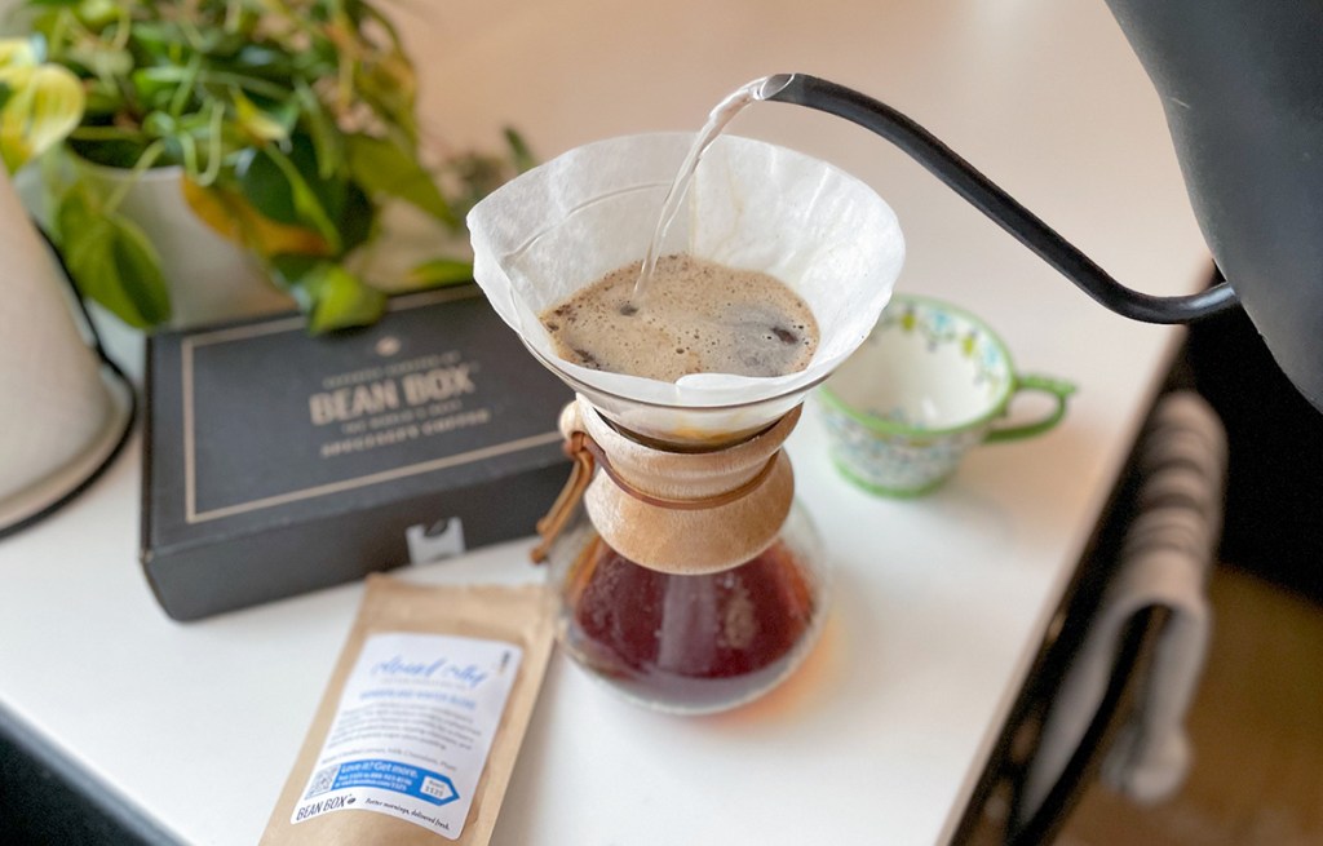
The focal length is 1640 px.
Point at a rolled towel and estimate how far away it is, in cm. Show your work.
Pixel: (1136, 587)
Edges: (1107, 782), (1203, 401)
Span in pixels = sqrt((1203 - 1107)**2 + (782 - 401)**2) = 393 px
True span ~ 20.0 cm
Distance from the camera = focal length * true span / span in pixels = 1640 * 20.0 / 393 = 83.5 cm
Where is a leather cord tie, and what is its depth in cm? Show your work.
Pixel: (584, 475)
Edges: (557, 497), (769, 473)
Span in pixels = sqrt((769 - 557)**2 + (497 - 473)**2) = 213 px
True span ~ 8.2 cm
Distance from the camera = focal length * true span / span in pixels = 1640 * 8.2 / 213 = 63.1 cm
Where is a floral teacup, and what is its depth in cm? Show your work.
Pixel: (925, 398)
Edges: (830, 438), (1060, 380)
Span in pixels = sqrt((1060 - 830)**2 + (438 - 380)**2) = 237 px
True span ~ 11.0 cm
Distance from the camera = focal length * true span / span in pixels = 1640 * 11.0 / 237 = 76.1 cm
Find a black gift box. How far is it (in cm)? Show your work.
Pixel: (340, 448)
Edges: (146, 496), (570, 397)
Span in pixels = sqrt((570 - 146)**2 + (496 - 397)**2) = 435 px
True span ~ 18.9 cm
Distance from the camera = focal length * true span / span in pixels = 1640 * 18.9 / 435 = 71.3 cm
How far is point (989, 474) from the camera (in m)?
0.753
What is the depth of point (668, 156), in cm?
58.9
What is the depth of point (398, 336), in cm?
75.9
